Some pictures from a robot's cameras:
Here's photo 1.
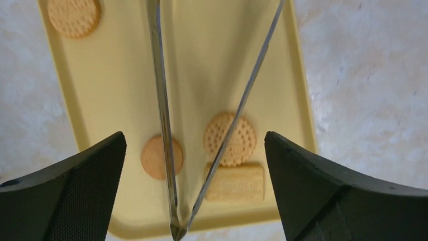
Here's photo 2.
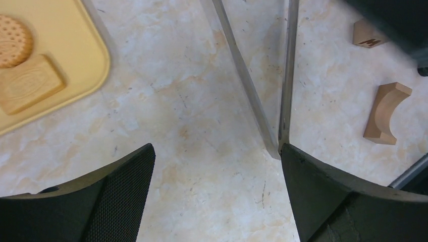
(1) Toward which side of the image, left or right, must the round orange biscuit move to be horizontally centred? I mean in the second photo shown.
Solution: Right.
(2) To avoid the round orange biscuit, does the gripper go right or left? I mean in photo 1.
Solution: Right.
